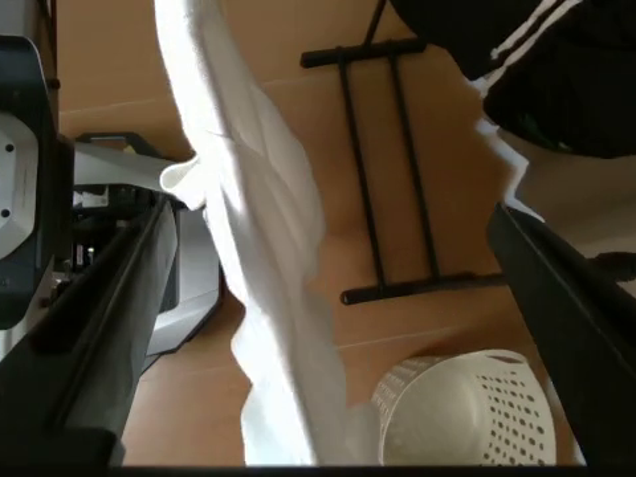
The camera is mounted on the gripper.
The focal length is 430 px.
Estimate how far the surface at (346,86) lies from the surface at (237,392) in the physical scene. Report lengths in metres. Tell me briefly.
=> ~0.98 metres
distance the surface at (361,375) and the surface at (376,316)
Report lengths in metres. Tell me briefly.
=> It comes to 0.18 metres.
I need to know: is the surface at (376,316) over 3 metres from the camera?
=> No.
Kindly provide the distance between the surface at (289,66) and the surface at (422,437). Report lengths in metres. Tell me briefly.
=> Close to 1.16 metres.
Camera distance of the surface at (422,437) in metres? Tell me briefly.
=> I'd estimate 1.17 metres.
I want to know how far the surface at (382,101) is from the camera. Report lengths in metres. Tell me briefly.
=> About 1.34 metres from the camera.
The surface at (289,66) is how far from the camera in metres? Tell me briefly.
=> The depth is 1.34 metres.
